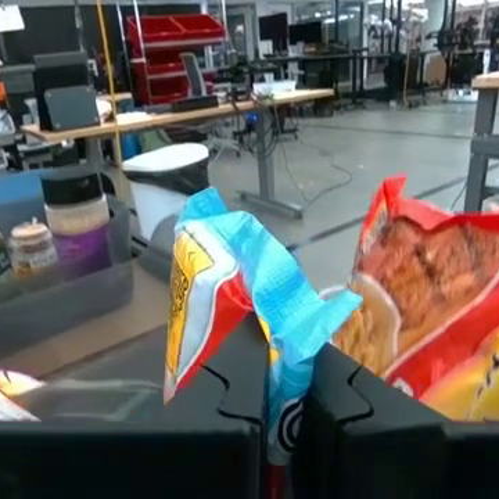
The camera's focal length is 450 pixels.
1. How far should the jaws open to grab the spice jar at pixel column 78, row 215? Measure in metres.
0.045 m.
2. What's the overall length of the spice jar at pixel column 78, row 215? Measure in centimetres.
8.0 cm.
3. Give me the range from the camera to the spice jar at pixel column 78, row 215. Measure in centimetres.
33.8 cm.
